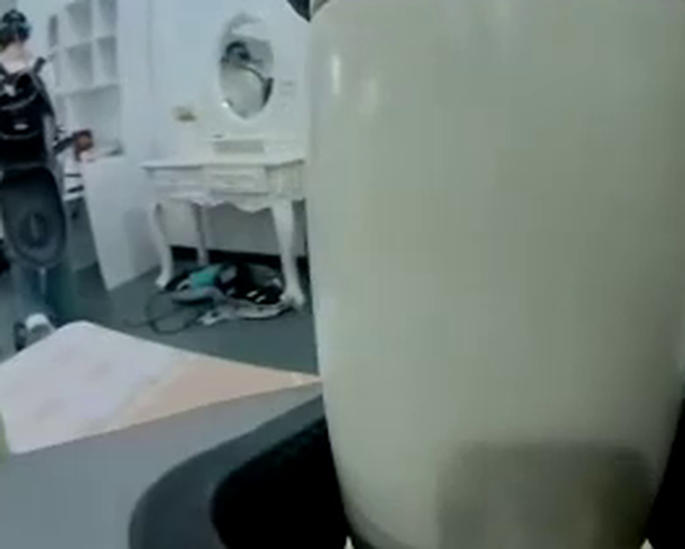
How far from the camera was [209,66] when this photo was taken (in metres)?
2.337

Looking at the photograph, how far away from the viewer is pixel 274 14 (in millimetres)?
2049

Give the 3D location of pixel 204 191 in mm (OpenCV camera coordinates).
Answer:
(-743, -415, 2153)

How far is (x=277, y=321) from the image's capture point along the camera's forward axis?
2.101m

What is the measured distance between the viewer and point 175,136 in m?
2.607

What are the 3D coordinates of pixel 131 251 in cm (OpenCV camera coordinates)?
(-142.2, -11.3, 273.7)

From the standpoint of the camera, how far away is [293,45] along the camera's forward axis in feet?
6.820

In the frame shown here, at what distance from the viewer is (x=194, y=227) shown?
111.76 inches

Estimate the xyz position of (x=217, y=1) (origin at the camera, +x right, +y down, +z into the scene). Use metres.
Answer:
(-0.887, -1.599, 2.165)

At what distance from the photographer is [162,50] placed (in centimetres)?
244.0

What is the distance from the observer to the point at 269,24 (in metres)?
2.083

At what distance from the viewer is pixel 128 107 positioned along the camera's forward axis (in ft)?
8.197
